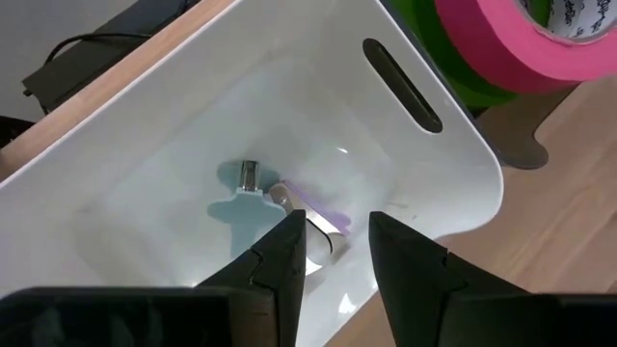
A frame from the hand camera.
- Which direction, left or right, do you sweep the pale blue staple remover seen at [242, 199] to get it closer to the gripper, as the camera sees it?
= right
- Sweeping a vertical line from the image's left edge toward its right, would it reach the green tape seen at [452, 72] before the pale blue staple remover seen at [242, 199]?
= no
